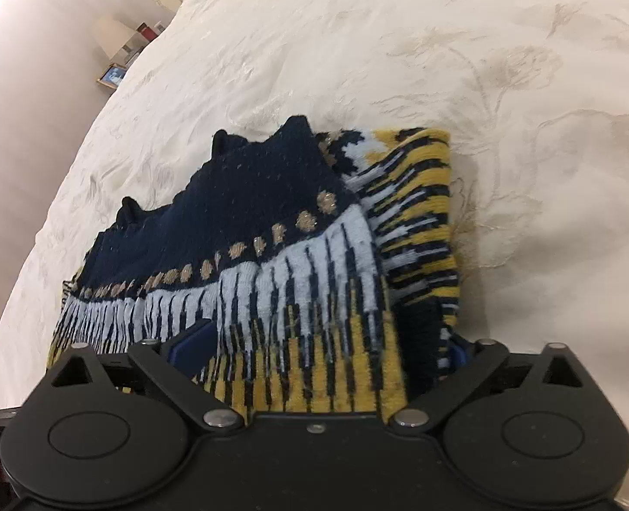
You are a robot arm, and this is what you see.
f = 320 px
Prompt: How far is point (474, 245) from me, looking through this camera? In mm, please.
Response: 115 millimetres.

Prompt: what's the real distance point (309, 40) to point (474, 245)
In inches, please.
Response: 10.4 inches.

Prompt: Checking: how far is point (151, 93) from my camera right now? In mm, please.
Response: 514 millimetres.

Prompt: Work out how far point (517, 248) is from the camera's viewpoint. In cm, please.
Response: 10.5 centimetres.

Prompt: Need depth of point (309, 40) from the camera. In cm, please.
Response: 26.8 centimetres.

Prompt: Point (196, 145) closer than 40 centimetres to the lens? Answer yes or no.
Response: Yes.

